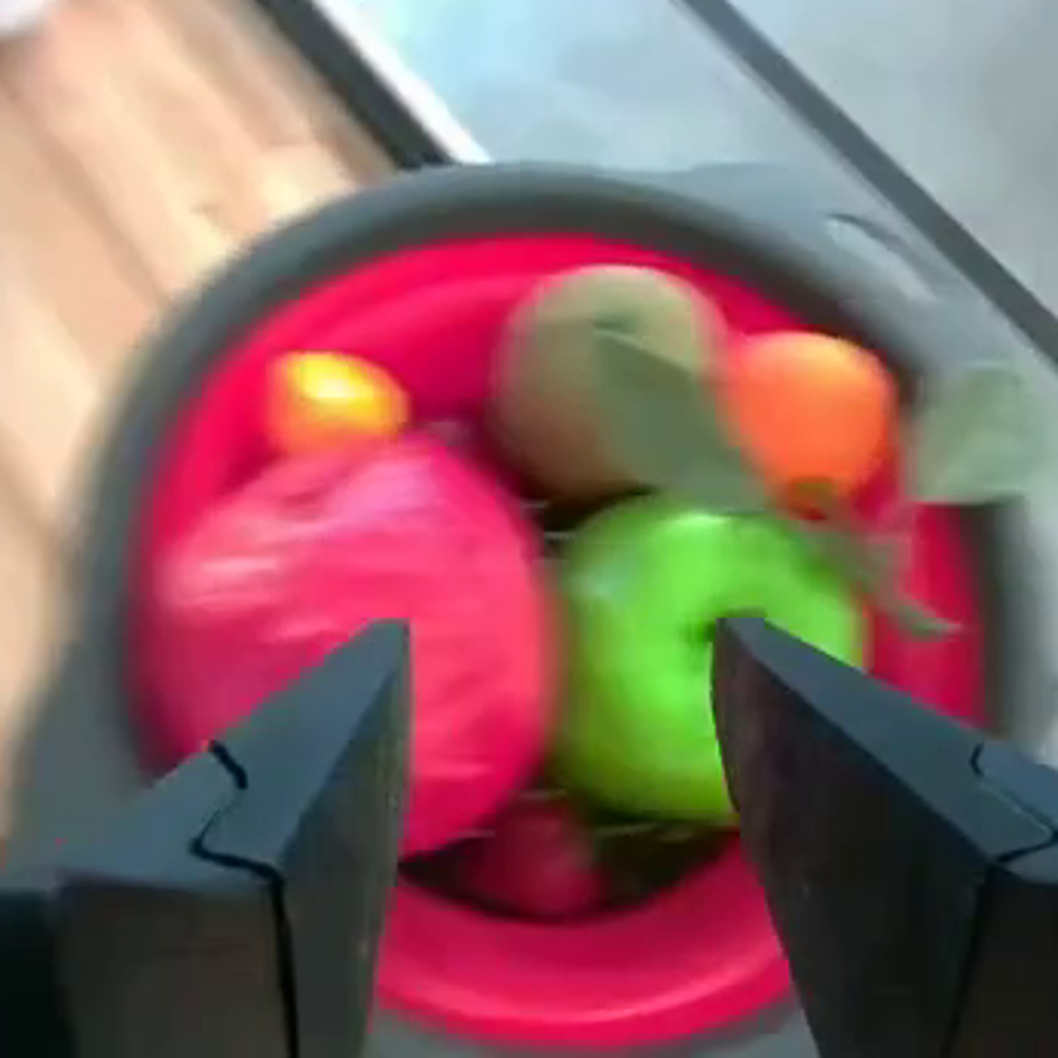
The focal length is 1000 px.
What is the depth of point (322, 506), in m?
0.176
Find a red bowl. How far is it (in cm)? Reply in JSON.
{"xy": [640, 976], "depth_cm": 19.7}
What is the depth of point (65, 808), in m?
0.172
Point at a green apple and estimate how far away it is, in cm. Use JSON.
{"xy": [674, 567], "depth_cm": 20.8}
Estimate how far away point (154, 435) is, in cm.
20.3
